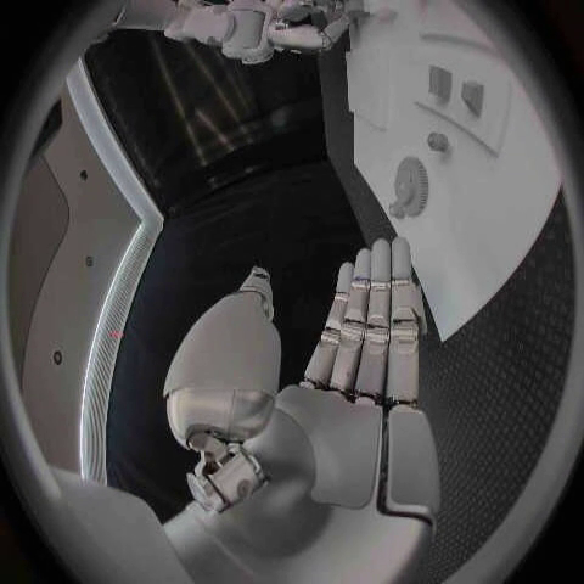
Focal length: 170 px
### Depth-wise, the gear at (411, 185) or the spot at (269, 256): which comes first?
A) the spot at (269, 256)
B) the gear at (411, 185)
B

